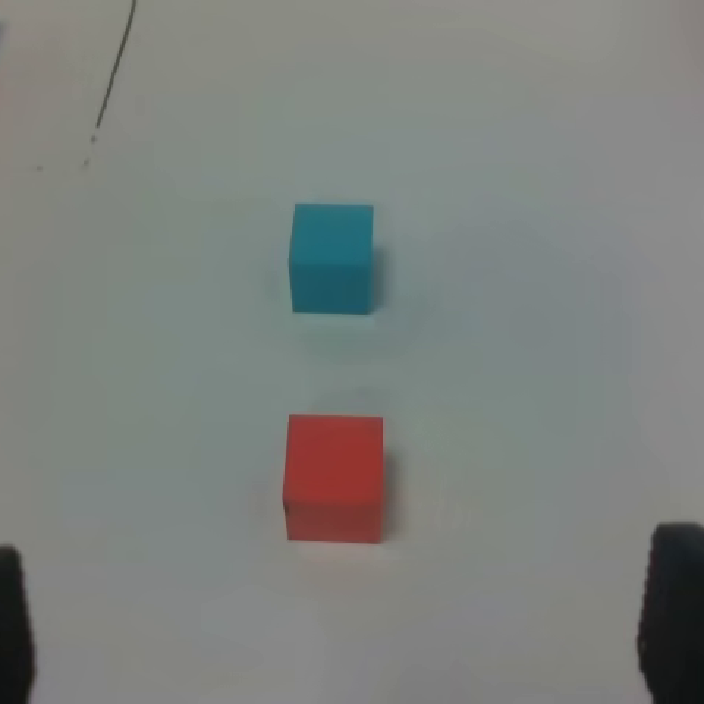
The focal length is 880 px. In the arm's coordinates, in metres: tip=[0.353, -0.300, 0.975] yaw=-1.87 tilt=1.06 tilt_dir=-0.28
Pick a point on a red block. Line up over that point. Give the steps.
Red block: pixel (332, 492)
Going straight down, the gripper lands: below the image
Gap right in the image ≈ 0.005 m
Gap up in the image ≈ 0.126 m
Image right, in the arm's axes = (cos(yaw), sin(yaw)) = (cos(-1.87), sin(-1.87)) = (-0.295, -0.956)
Image up, in the arm's axes = (-sin(yaw), cos(yaw)) = (0.956, -0.295)
Move = gap right × image right + gap up × image up = 0.005 × (-0.295, -0.956) + 0.126 × (0.956, -0.295) = (0.119, -0.042) m
Target = tip + move = (0.353, -0.300) + (0.119, -0.042) = (0.472, -0.342) m
Distance to move = √(0.119² + (-0.042)²) = 0.126 m
Already lined up (within 0.02 m)? 0.126 ≥ 0.02, so no
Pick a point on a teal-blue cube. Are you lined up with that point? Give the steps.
Teal-blue cube: pixel (332, 235)
Going straight down, the gripper lands: below the image
Gap right in the image ≈ 0.010 m
Gap up in the image ≈ 0.269 m
Image right, in the arm's axes = (cos(yaw), sin(yaw)) = (cos(-1.87), sin(-1.87)) = (-0.295, -0.956)
Image up, in the arm's axes = (-sin(yaw), cos(yaw)) = (0.956, -0.295)
Move = gap right × image right + gap up × image up = 0.010 × (-0.295, -0.956) + 0.269 × (0.956, -0.295) = (0.254, -0.089) m
Target = tip + move = (0.353, -0.300) + (0.254, -0.089) = (0.607, -0.389) m
Distance to move = √(0.254² + (-0.089)²) = 0.269 m
Lined up (within 0.02 m)? 0.269 ≥ 0.02, so no
